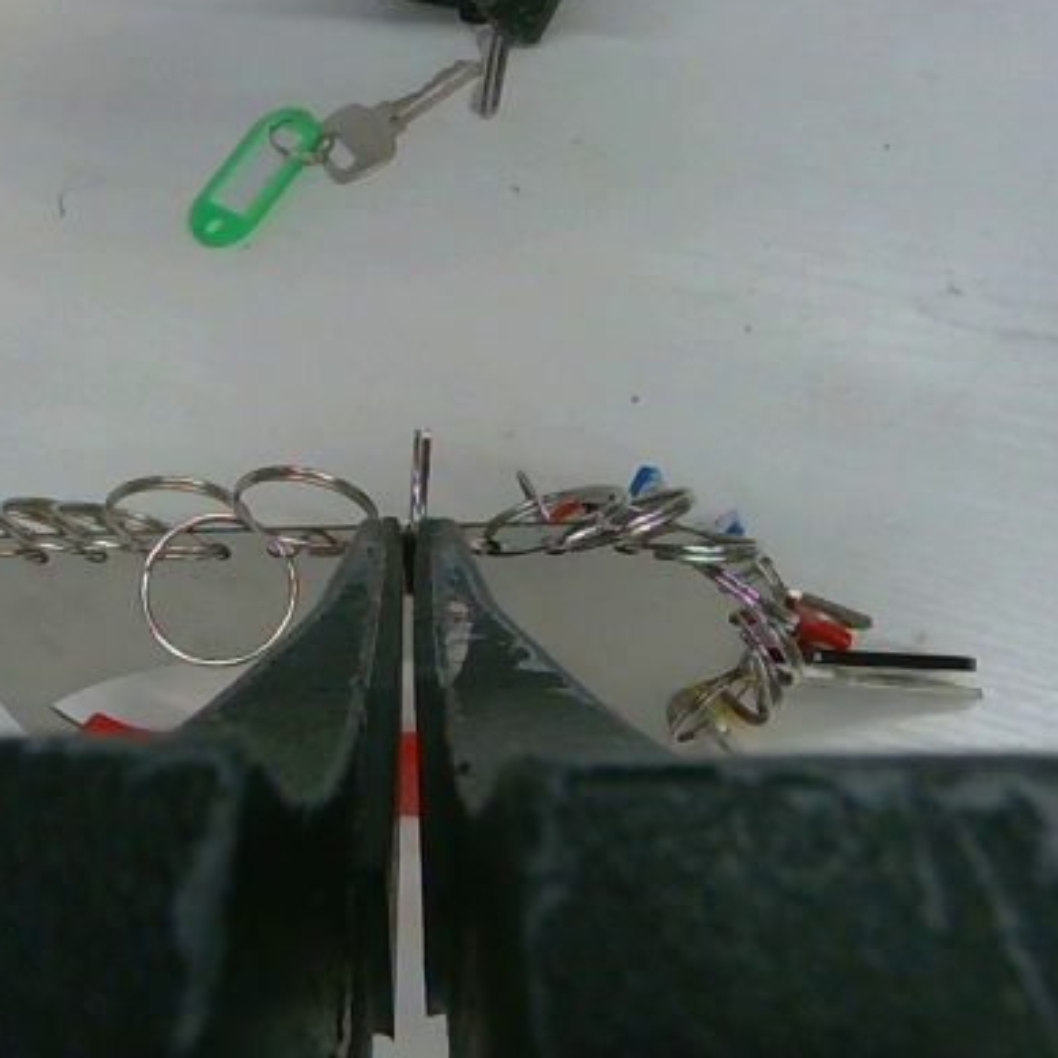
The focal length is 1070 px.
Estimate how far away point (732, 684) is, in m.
0.165
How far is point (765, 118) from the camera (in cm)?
26.6
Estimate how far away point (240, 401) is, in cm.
26.5
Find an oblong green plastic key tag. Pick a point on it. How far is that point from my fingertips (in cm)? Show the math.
Where the fingertips would meet: at (410, 540), depth ≈ 14.9 cm
Oblong green plastic key tag: at (221, 221), depth ≈ 29.3 cm
Forward = object depth - fingertip depth = 29.3 - 14.9 = 14.4 cm
Right of the fingertips ≈ -5.4 cm
Down from the fingertips ≈ -6.9 cm
Straight-line distance = √(forward² + right² + down²) = √(14.4² + (-5.4)² + (-6.9)²) = 16.9 cm
